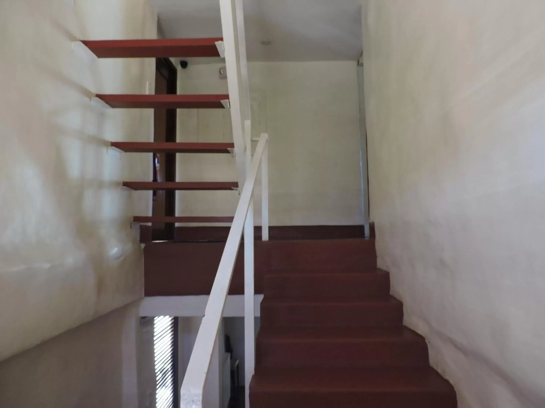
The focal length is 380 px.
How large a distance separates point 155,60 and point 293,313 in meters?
2.58

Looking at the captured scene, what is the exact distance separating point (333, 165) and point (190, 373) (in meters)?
3.63

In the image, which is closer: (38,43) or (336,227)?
(38,43)

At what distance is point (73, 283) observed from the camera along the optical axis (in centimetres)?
179

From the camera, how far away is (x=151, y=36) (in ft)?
10.1

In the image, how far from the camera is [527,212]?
42.1 inches

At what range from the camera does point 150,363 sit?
9.83 ft

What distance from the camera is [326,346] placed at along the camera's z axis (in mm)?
1943

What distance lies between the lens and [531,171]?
1.05 m

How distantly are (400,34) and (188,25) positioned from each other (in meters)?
2.19

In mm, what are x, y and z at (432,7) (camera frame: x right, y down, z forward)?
(697, -859, 1662)

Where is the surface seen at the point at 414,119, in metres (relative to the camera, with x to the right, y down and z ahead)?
(0.72, -0.43, 1.93)

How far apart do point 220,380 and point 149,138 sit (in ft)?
9.02

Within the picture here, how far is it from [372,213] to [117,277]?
71.2 inches

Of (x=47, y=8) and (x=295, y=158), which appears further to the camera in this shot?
(x=295, y=158)

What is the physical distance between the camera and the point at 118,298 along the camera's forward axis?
2.28 m

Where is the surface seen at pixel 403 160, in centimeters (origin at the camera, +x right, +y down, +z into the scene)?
(73, -24, 214)

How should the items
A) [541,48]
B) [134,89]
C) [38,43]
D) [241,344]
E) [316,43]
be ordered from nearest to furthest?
1. [541,48]
2. [38,43]
3. [134,89]
4. [316,43]
5. [241,344]

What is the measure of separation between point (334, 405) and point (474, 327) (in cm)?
68

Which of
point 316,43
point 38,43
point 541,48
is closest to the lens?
point 541,48

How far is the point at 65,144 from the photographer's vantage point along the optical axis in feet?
5.75

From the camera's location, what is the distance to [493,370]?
130cm

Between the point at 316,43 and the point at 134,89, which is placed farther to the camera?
the point at 316,43
